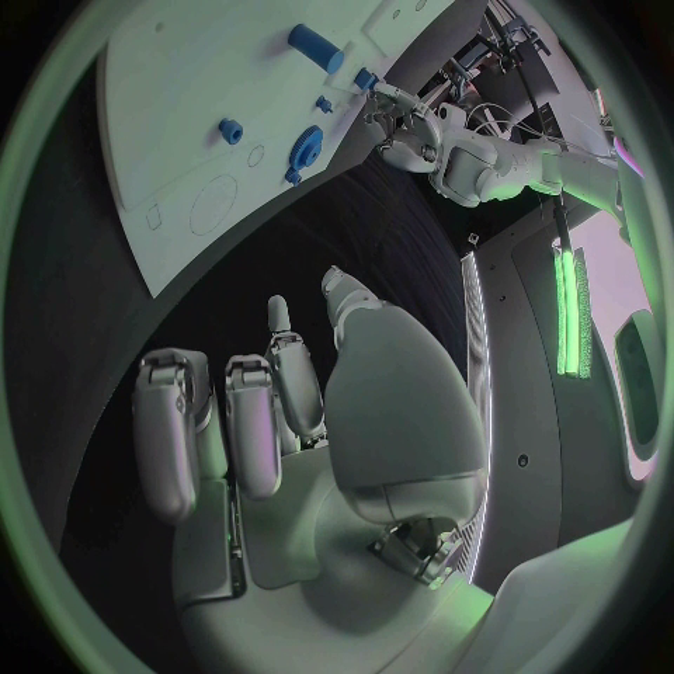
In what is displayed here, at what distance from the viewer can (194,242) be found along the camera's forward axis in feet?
0.55

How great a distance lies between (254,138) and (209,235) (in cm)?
10.4

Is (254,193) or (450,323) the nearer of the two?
(254,193)

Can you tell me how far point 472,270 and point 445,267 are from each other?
1061mm

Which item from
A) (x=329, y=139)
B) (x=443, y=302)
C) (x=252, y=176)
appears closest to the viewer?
(x=252, y=176)

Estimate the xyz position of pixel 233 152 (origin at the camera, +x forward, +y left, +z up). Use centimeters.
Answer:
(12.6, 8.8, 13.3)

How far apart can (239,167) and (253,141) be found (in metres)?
0.03

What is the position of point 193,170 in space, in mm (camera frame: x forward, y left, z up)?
(101, 108, 103)

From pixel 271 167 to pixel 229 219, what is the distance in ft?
0.25

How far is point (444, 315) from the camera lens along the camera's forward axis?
1568 millimetres

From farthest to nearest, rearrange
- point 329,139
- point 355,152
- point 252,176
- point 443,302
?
point 443,302, point 355,152, point 329,139, point 252,176

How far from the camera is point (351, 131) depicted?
1.133 feet

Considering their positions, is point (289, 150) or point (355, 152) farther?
point (355, 152)

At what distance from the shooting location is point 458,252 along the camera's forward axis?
2544 mm

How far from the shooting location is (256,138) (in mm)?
136

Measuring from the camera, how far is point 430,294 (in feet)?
4.66

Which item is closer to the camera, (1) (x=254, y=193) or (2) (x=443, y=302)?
(1) (x=254, y=193)

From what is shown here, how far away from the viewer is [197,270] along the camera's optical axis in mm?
237

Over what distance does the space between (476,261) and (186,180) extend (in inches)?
136.20

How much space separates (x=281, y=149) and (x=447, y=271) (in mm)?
2219

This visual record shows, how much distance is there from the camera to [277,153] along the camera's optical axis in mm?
184

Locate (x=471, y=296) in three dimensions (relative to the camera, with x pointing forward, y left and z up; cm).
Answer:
(220.5, -195.6, 44.5)

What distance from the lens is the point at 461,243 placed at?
2.44 meters
